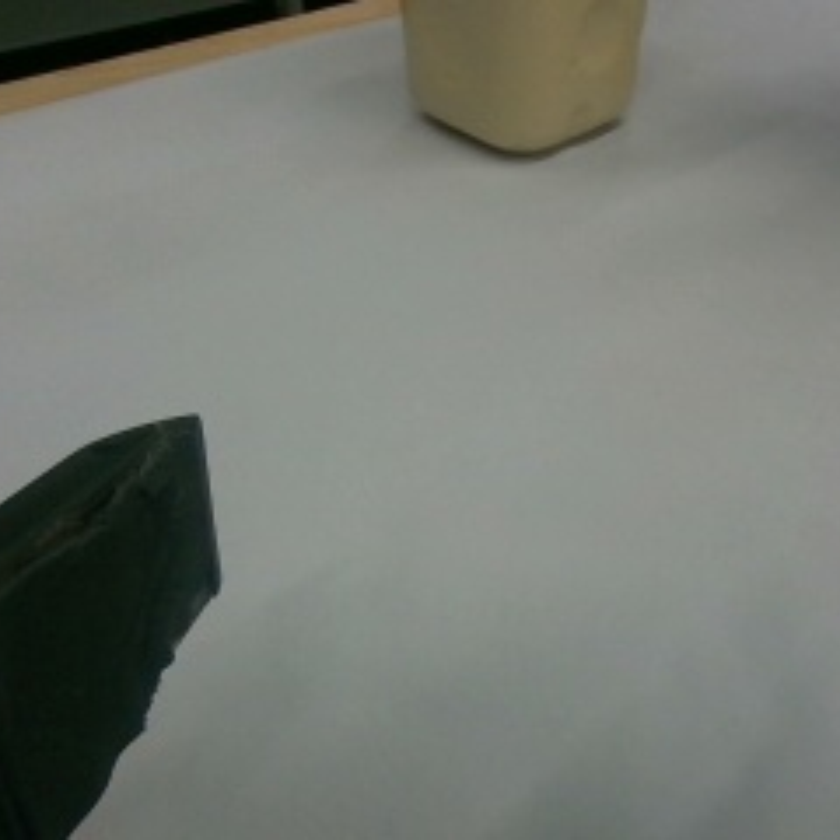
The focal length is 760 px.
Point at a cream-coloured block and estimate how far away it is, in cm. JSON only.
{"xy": [519, 64], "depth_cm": 29.0}
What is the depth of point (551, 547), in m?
0.182
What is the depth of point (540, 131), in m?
0.312
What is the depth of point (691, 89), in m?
0.385
